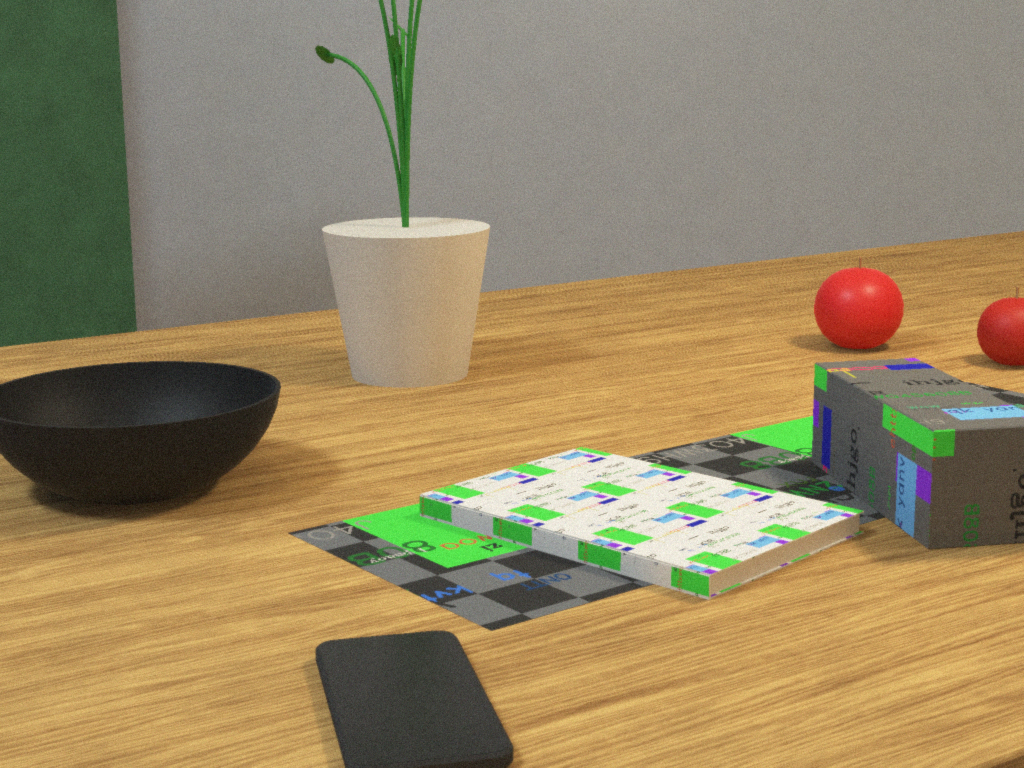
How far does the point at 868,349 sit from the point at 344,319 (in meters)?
0.49

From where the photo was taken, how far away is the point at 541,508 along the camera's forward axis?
0.97 metres

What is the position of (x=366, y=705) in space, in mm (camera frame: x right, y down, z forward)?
(-64, 142, 711)

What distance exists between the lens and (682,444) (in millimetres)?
1176

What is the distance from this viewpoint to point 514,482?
1.03 m

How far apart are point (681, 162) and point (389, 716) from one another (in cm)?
324.7

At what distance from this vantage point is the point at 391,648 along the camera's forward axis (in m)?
0.78

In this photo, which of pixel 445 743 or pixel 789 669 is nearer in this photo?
pixel 445 743

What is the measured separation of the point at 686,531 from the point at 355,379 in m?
0.53

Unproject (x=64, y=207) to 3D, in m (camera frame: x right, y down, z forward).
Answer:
(-0.678, -0.267, 2.438)

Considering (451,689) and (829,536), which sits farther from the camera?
(829,536)

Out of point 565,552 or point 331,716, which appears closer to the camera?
point 331,716

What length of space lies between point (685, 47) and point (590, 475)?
289.0 centimetres

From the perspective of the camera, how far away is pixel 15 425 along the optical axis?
0.99 meters

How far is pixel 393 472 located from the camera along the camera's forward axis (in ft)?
3.64

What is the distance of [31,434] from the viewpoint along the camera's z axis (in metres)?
0.98

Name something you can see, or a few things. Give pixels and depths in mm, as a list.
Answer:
- bowl (134, 449): 982 mm
- phone (410, 703): 712 mm

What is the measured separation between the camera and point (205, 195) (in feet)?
12.58
